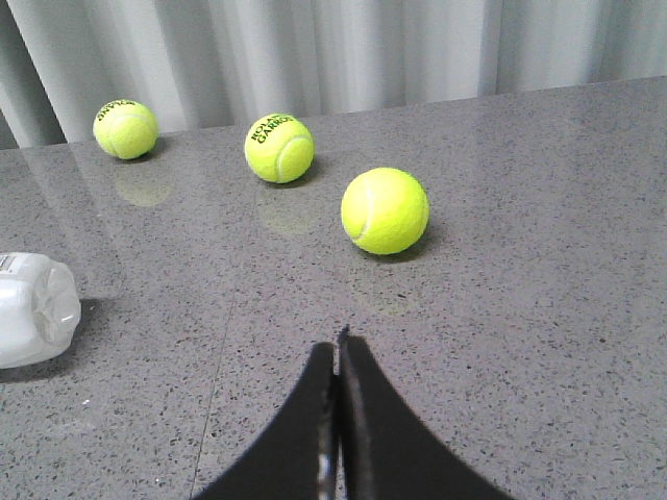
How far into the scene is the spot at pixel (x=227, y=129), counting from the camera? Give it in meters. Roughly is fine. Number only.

0.65

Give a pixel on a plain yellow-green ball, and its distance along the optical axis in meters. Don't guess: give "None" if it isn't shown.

(x=385, y=211), 0.37 m

